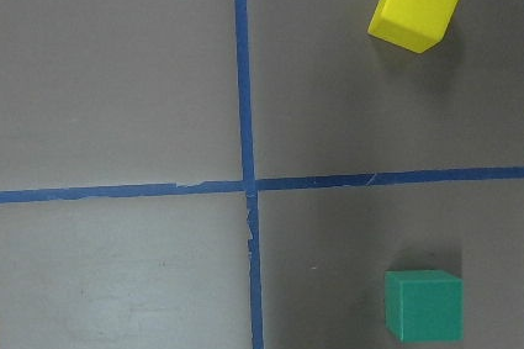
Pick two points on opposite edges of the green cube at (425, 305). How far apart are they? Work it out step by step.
True size ≈ 5.9 cm
Endpoints: (386, 307), (461, 304)
Size in pixels = √((461 − 386)² + (307 − 304)²) = 75 px
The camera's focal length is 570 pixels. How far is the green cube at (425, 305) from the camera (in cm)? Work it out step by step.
Depth = focal length × true size / size in pixels = 570 × 5.9 / 75 = 44.8 cm
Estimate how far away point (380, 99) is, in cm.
47.8
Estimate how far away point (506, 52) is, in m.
0.472
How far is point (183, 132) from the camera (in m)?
0.483
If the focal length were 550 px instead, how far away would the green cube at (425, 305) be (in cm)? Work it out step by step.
Depth = focal length × true size / size in pixels = 550 × 5.9 / 75 = 43.3 cm
